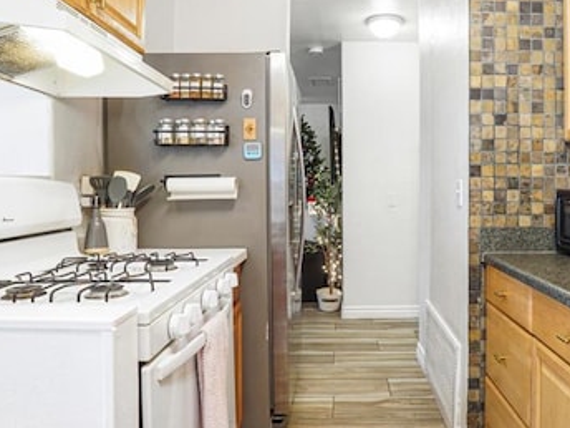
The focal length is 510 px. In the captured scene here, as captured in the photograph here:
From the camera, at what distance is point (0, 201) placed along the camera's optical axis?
1.61 m

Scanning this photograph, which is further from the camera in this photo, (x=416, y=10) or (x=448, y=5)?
(x=416, y=10)

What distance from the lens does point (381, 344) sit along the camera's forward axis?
3542mm

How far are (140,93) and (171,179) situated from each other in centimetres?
39

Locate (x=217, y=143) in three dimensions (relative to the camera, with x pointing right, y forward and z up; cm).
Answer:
(-27, 225, 30)

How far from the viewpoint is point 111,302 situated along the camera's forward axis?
3.82 ft

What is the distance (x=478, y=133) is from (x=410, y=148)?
228 cm

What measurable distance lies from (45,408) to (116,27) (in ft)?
3.95

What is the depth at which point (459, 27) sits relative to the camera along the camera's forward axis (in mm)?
2065

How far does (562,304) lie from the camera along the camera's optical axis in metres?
1.23

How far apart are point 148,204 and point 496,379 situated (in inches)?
62.0

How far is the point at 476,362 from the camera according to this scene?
1.99 m

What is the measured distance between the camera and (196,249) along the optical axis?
227cm

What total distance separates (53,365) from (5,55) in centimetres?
95

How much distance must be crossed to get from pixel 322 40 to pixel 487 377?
307 cm

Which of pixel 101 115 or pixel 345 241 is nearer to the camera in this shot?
pixel 101 115

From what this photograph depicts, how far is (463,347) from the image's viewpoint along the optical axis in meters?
2.05

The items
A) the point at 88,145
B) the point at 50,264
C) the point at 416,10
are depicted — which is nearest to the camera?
the point at 50,264

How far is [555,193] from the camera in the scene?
1.87 metres

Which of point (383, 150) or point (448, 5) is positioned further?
point (383, 150)

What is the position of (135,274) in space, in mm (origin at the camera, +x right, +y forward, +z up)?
(-429, 1607, -176)

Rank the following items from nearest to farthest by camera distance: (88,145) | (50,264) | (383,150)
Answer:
(50,264)
(88,145)
(383,150)

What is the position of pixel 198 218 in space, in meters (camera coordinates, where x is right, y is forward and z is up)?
(-0.36, 2.30, -0.02)
